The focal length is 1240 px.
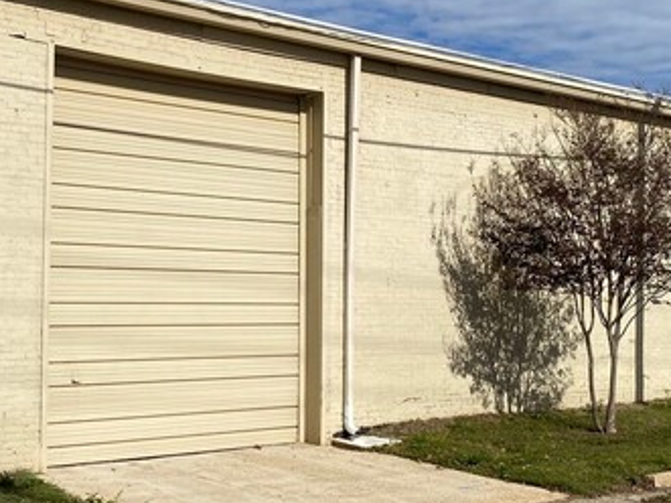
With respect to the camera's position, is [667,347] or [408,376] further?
[667,347]

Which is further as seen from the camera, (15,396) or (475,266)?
(475,266)

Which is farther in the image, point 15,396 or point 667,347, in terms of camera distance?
point 667,347

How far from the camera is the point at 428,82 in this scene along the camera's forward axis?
1562 cm

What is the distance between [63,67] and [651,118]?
9.01m

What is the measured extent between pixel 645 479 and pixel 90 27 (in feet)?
23.1

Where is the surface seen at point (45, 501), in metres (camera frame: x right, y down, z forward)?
(-2.39, 2.06, 10.18)

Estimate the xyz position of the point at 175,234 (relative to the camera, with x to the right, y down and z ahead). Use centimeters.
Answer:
(-170, -18, 1315)

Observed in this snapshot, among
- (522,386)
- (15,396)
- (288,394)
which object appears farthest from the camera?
(522,386)

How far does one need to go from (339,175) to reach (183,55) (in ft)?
8.34

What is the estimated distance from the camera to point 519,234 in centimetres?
1543

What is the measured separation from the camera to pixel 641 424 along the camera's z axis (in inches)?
637

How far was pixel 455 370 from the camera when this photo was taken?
15.9 m

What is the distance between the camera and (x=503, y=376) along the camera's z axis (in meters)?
16.6

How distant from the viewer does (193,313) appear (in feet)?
43.7

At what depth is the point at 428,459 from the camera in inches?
522

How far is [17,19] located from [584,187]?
23.5 feet

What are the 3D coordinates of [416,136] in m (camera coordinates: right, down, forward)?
(1.00, -1.42, 15.42)

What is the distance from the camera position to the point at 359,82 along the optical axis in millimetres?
14636

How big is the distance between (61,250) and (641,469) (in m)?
6.21

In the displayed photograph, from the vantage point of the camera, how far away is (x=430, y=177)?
1560 centimetres

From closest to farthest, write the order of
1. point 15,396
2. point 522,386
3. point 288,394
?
point 15,396
point 288,394
point 522,386

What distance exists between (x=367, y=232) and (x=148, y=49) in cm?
362
